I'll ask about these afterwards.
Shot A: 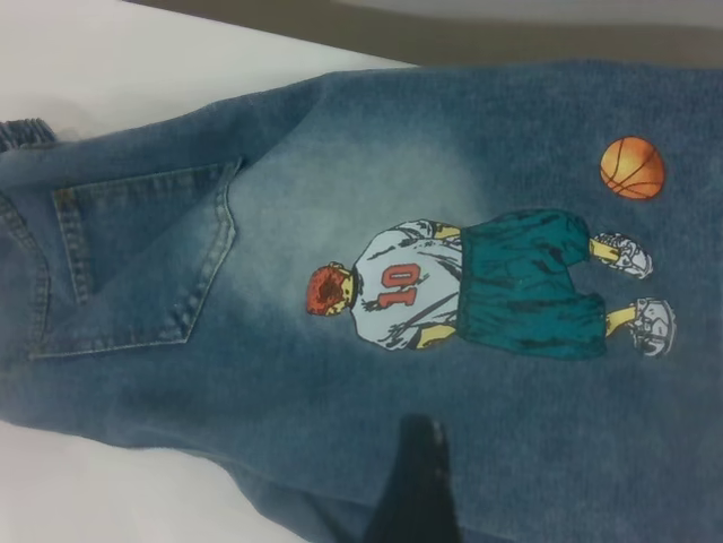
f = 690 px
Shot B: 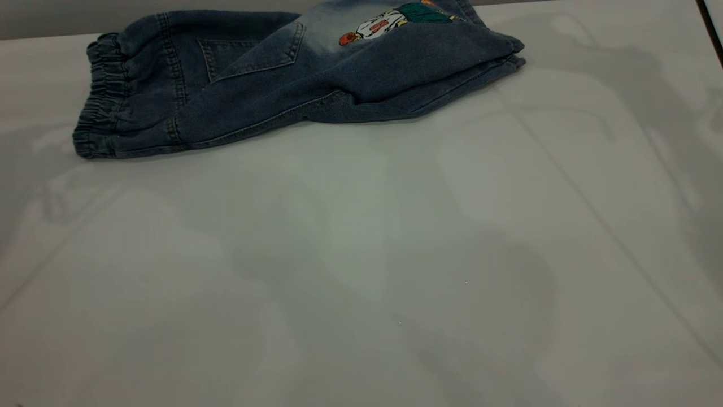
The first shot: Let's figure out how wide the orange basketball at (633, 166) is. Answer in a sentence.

The real-world width of the orange basketball at (633, 166) is close to 1.0 inches.

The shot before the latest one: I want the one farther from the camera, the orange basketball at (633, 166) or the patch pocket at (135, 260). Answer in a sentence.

Comparing the orange basketball at (633, 166) with the patch pocket at (135, 260), the object at greater depth is the patch pocket.

